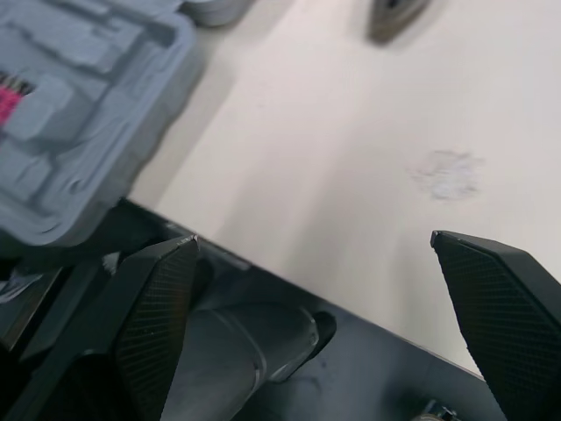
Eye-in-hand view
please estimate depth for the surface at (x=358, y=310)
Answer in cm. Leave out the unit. 14.3
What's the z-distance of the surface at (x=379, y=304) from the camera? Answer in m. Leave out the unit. 0.143
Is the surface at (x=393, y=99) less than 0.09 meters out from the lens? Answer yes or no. no
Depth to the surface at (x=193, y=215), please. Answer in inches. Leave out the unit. 6.4
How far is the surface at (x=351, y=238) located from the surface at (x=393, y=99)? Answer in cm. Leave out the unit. 7.1
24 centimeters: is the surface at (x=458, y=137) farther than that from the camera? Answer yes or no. no
